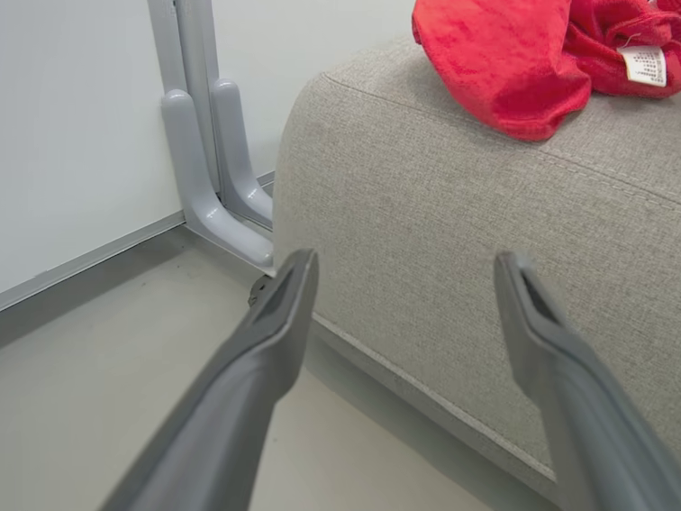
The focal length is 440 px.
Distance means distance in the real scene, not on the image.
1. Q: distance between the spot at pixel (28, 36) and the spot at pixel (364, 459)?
~19.3 in
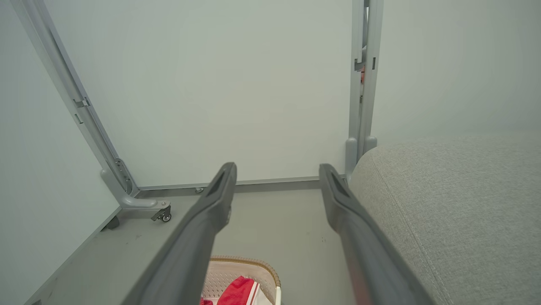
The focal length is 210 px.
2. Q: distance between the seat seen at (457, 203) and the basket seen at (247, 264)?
~16.0 in
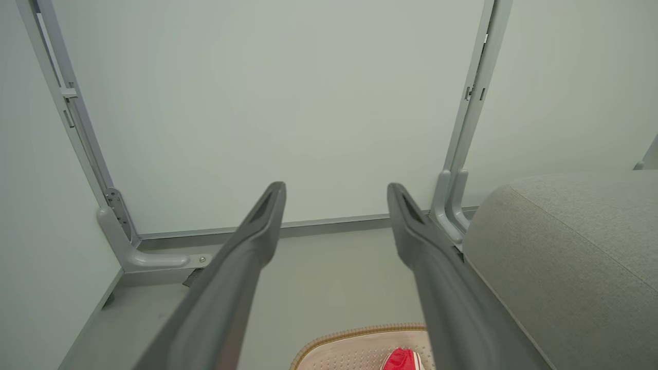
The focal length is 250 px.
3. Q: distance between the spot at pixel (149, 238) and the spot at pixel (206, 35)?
~22.9 in
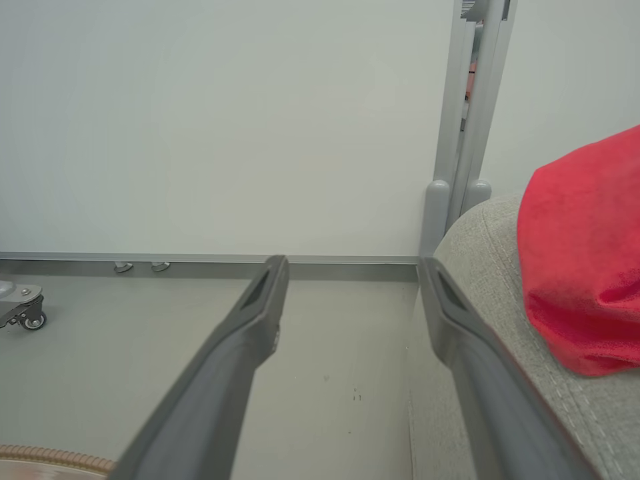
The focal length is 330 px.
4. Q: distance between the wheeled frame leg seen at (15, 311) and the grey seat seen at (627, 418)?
~32.9 in
